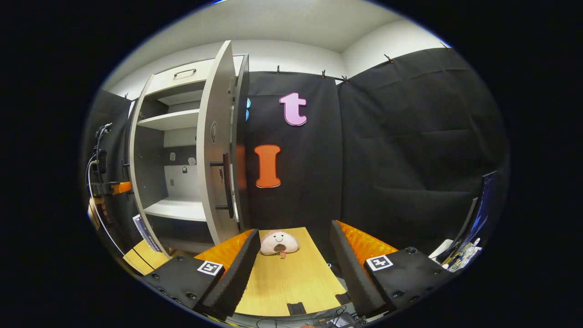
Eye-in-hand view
Q: Based on this photo, what's the distance between the surface at (x=309, y=210) and the surface at (x=347, y=95) in mm?
A: approx. 984 millimetres
Q: What is the depth value of the pink plush toy in mm?
A: approx. 631 millimetres
Q: Say the depth of the surface at (x=259, y=62). (in mm)
A: approx. 848 millimetres
